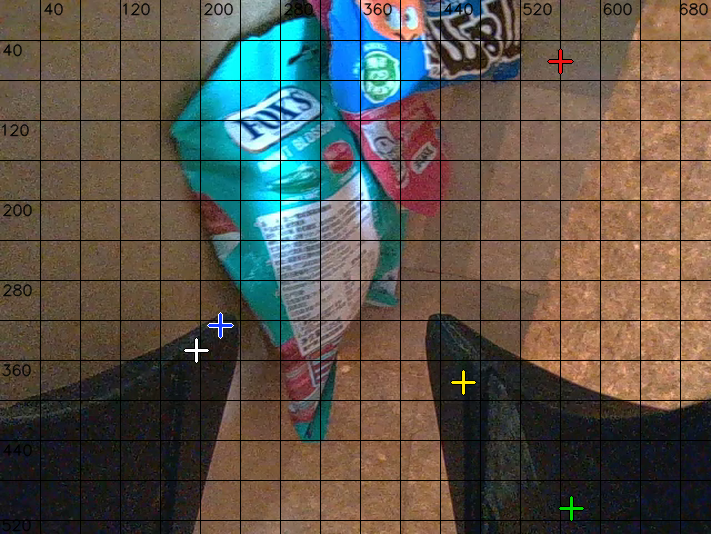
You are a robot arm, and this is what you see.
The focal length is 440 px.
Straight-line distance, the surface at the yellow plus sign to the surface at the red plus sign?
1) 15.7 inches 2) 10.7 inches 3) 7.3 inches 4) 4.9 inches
3) 7.3 inches
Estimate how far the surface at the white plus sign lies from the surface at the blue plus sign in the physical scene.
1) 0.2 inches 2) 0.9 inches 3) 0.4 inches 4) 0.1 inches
2) 0.9 inches
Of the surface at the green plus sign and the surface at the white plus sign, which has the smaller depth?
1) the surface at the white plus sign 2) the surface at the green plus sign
2) the surface at the green plus sign
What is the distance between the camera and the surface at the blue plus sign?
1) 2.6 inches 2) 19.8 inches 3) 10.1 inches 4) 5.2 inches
4) 5.2 inches
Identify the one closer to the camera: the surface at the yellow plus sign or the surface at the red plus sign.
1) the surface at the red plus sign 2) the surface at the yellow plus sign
2) the surface at the yellow plus sign
